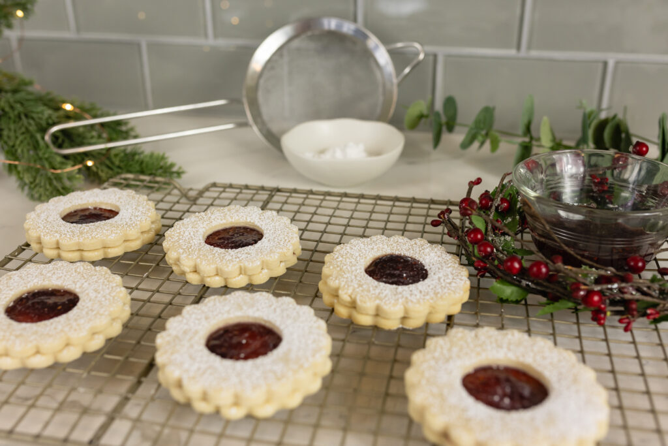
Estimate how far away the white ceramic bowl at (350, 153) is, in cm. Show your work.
Opposite edges: (281, 151), (404, 141)
Real size ≈ 8.4 cm
Size in pixels = √((404 - 281)² + (151 - 141)²) = 123 px
Focal length ≈ 810 px
Depth = focal length · real size / size in pixels = 810 · 8.4 / 123 = 55.3 cm
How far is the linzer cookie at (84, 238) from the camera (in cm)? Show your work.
Opposite edges: (25, 238), (159, 214)
Real size ≈ 7.6 cm
Size in pixels = √((159 - 25)² + (238 - 214)²) = 136 px
Depth = focal length · real size / size in pixels = 810 · 7.6 / 136 = 45.3 cm
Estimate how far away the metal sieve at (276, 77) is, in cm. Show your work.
Opposite edges: (47, 143), (424, 50)
Real size ≈ 27.7 cm
Size in pixels = √((424 - 47)² + (143 - 50)²) = 388 px
Depth = focal length · real size / size in pixels = 810 · 27.7 / 388 = 57.8 cm
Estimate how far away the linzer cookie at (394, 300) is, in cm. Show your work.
Opposite edges: (318, 284), (470, 284)
Real size ≈ 7.6 cm
Size in pixels = 470 - 318 = 152 px
Depth = focal length · real size / size in pixels = 810 · 7.6 / 152 = 40.5 cm
